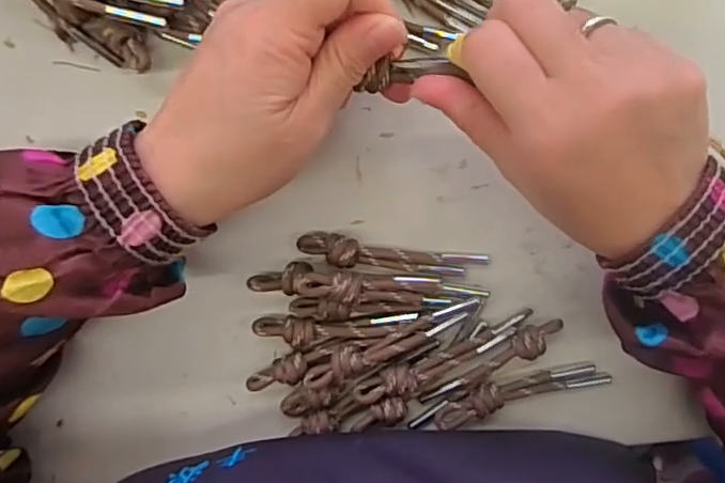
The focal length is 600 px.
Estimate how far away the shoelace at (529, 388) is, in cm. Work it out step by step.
Edges: (433, 423), (604, 371)
Real size ≈ 9.1 cm
Size in pixels = √((604 - 433)² + (423 - 371)²) = 179 px
Depth = focal length · real size / size in pixels = 600 · 9.1 / 179 = 30.5 cm
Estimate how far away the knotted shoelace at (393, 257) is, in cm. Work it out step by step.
Edges: (299, 238), (488, 265)
Real size ≈ 9.5 cm
Size in pixels = √((488 - 299)² + (265 - 238)²) = 191 px
Depth = focal length · real size / size in pixels = 600 · 9.5 / 191 = 29.8 cm
